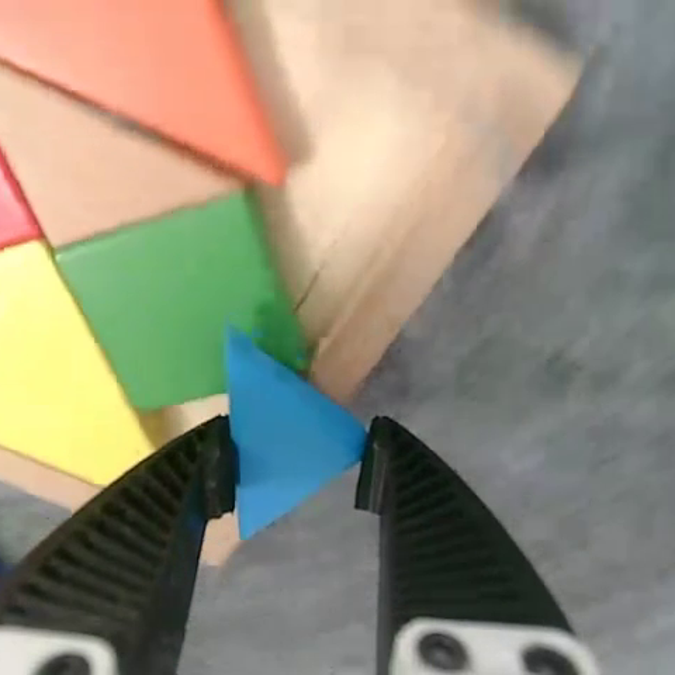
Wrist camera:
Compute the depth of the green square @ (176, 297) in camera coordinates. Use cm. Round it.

11 centimeters

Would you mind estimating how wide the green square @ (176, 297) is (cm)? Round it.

4 centimeters

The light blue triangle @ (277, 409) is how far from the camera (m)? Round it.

0.11 meters

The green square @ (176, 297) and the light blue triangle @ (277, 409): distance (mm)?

27 millimeters

